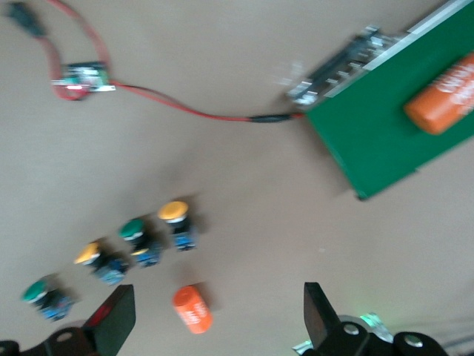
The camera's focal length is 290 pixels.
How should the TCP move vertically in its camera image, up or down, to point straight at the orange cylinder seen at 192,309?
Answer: That's a move down.
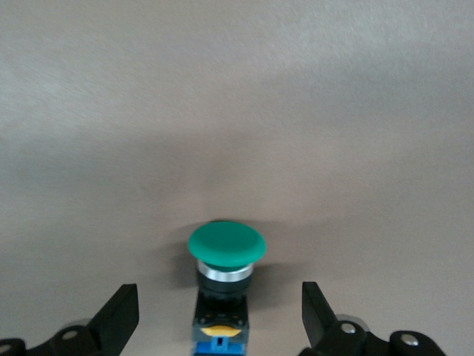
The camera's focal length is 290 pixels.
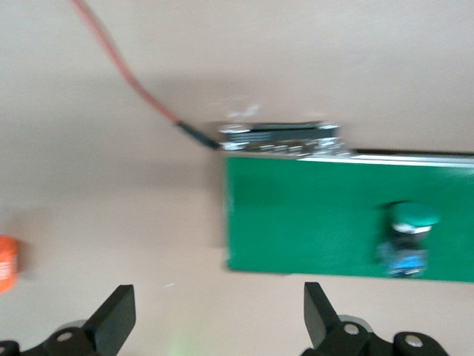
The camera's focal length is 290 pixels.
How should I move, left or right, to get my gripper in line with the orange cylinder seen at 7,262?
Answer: Should be left.
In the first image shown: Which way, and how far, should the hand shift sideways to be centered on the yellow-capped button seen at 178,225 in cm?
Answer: For the yellow-capped button seen at 178,225: 8.4 cm left.
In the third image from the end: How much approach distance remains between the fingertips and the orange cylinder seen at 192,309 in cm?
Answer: Approx. 33.1 cm.
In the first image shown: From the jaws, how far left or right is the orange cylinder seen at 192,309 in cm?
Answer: Estimate: 7.3 cm left.
